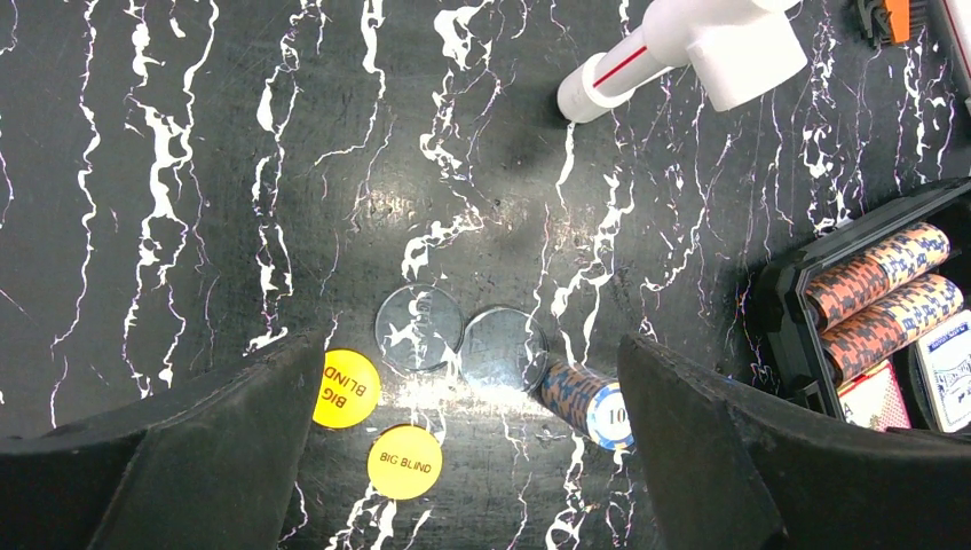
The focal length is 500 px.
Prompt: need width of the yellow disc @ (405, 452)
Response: Roughly 48 mm.

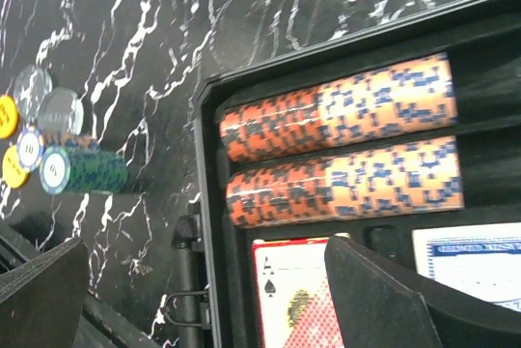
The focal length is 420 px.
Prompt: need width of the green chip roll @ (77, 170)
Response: Roughly 35 mm.

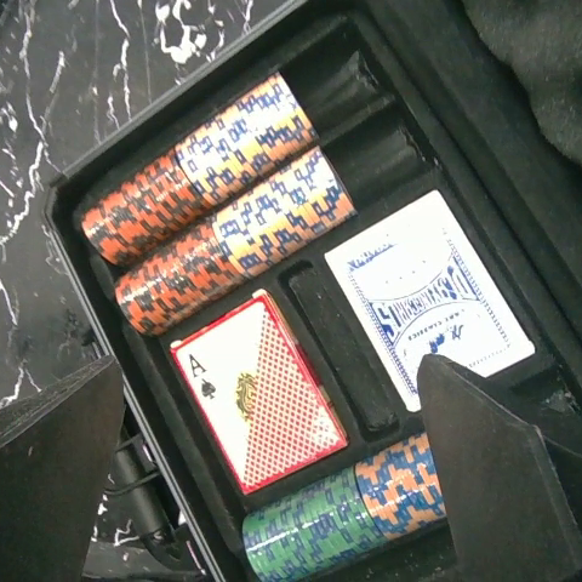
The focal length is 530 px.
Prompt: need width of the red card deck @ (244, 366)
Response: Roughly 65 mm.

